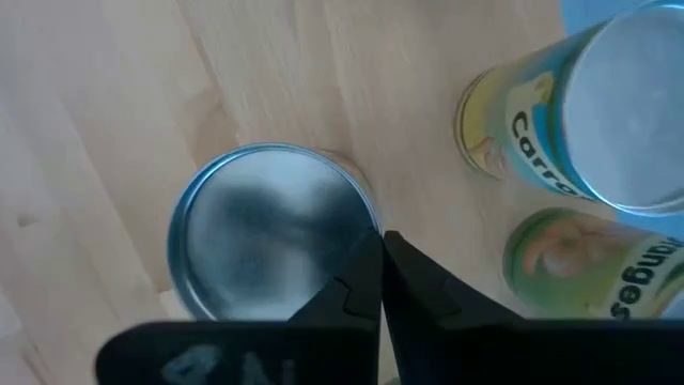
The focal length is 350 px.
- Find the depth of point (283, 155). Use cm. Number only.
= 12.5
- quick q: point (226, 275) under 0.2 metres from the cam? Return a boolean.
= true
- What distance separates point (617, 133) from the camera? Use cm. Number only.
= 11.1
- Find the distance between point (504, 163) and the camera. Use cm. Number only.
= 15.9
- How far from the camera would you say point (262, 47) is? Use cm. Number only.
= 19.3
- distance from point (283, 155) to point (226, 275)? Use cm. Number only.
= 5.0
